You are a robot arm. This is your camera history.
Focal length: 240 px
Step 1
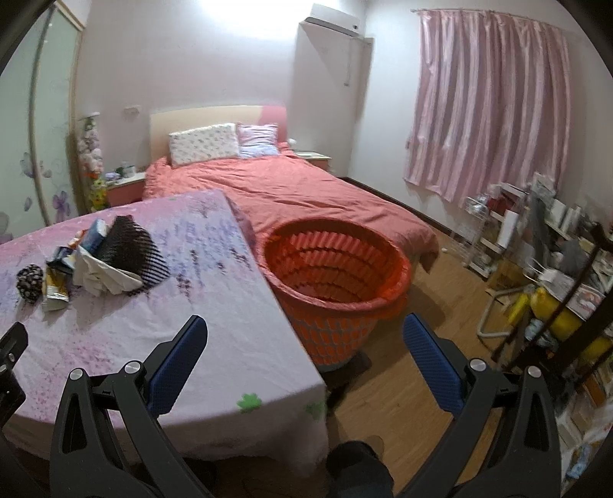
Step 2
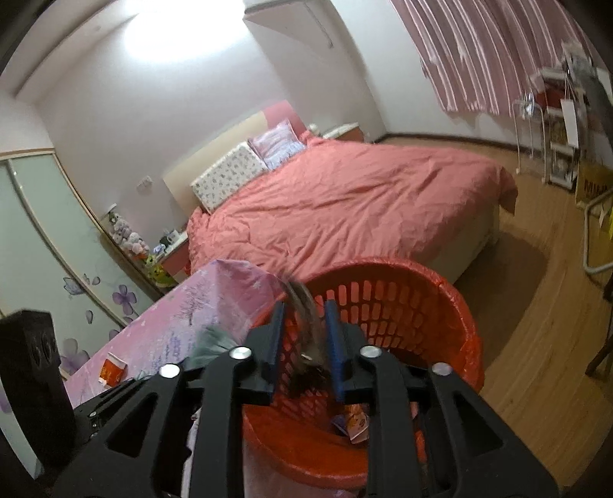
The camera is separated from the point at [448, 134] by 1.94 meters.
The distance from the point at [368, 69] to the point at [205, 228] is 2.54 meters.
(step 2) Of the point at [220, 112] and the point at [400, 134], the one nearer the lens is the point at [220, 112].
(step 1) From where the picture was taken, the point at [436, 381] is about 0.07 meters away.
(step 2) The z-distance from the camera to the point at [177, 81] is 1.62 meters.
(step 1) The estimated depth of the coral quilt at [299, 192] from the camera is 1.43 meters.
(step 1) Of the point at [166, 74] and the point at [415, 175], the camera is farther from the point at [415, 175].
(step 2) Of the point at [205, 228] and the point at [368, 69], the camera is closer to the point at [205, 228].
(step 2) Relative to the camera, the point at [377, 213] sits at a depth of 0.79 meters.
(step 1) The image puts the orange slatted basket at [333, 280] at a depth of 0.58 meters.
